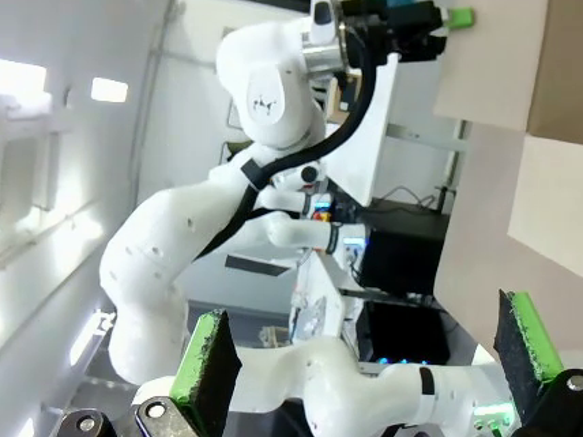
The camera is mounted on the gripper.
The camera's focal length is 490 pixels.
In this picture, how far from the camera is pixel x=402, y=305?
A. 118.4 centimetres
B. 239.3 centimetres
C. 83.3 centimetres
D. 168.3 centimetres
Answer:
B
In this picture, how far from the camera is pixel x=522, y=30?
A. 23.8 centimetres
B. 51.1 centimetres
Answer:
B
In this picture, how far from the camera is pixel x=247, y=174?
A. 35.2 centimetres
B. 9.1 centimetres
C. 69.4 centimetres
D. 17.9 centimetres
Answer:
C
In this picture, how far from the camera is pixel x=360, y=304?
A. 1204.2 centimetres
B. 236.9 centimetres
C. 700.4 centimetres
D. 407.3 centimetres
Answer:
B
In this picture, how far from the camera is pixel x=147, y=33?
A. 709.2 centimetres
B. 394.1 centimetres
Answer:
B
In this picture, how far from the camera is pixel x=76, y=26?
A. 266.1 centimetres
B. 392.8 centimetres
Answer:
A
